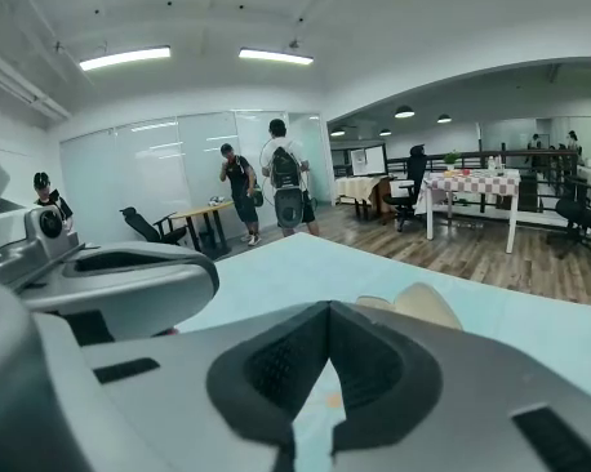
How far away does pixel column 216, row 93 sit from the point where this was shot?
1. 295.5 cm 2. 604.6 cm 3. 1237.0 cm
1
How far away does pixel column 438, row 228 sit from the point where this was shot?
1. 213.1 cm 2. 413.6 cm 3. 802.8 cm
1
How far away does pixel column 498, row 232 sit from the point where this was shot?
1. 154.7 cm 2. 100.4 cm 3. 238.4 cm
1
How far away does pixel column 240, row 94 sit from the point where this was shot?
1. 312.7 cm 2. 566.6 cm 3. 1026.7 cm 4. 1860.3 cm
1
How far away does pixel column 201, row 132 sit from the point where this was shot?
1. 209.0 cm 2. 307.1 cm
2
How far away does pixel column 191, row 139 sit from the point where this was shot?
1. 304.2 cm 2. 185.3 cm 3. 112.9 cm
1
